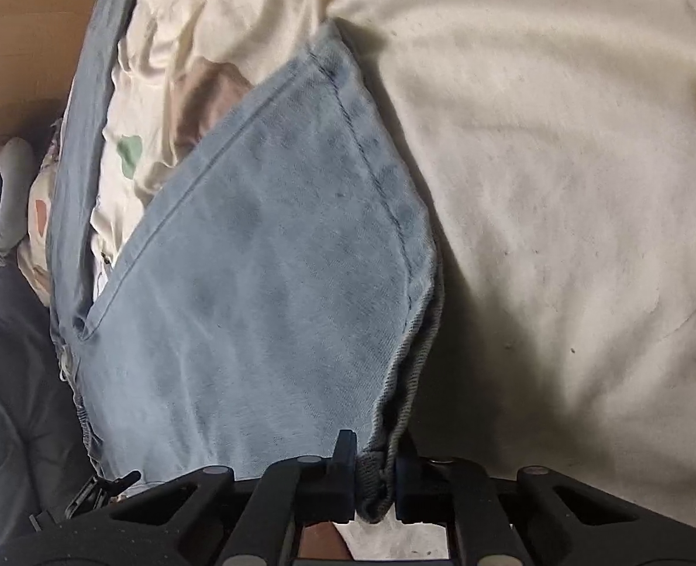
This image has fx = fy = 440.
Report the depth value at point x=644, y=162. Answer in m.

0.093 m

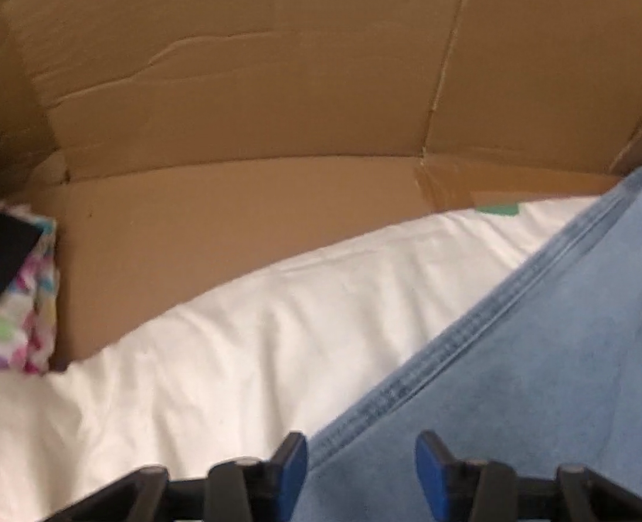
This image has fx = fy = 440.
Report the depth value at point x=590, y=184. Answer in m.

0.373 m

